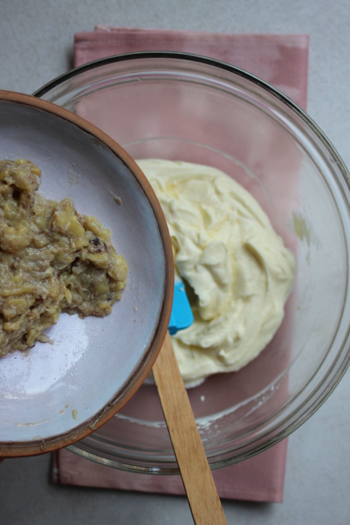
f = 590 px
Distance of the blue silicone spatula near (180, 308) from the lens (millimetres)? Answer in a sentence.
The camera depth at the blue silicone spatula near (180, 308) is 335mm.

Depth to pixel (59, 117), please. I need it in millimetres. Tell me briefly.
From the viewpoint of this photo, pixel (59, 117) is 277mm away.

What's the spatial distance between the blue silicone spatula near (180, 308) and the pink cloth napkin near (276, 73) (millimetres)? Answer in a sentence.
In the real scene, the blue silicone spatula near (180, 308) and the pink cloth napkin near (276, 73) are separated by 172mm, point to point.

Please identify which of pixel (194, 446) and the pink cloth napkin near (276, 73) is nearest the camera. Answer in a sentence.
Of pixel (194, 446) and the pink cloth napkin near (276, 73), the shallower in depth is pixel (194, 446).

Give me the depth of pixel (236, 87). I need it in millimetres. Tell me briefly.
The range from the camera to pixel (236, 87) is 373mm.

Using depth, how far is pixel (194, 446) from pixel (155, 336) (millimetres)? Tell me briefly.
The estimated distance from pixel (155, 336) to pixel (194, 446) is 64mm.

